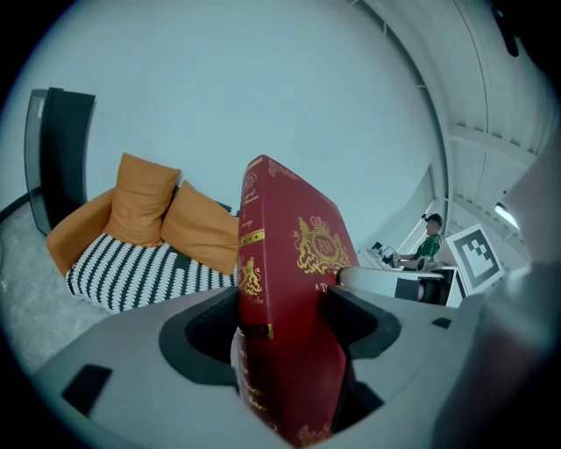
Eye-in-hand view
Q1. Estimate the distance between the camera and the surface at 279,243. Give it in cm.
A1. 10.8 cm

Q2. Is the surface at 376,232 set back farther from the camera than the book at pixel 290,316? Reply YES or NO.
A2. YES

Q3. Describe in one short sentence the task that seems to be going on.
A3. The gripper is holding a red, book-shaped object with gold decoration, seemingly to move or place it.

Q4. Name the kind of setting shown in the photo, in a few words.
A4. An indoor room with a sofa

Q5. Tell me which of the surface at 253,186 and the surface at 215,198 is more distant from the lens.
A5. The surface at 215,198

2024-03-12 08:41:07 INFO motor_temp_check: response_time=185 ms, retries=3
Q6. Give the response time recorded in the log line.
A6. 185 ms

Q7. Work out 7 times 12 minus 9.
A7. 75

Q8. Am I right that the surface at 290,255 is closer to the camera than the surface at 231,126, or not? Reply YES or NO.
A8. YES

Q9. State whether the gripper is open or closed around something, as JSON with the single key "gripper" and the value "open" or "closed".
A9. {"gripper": "closed"}

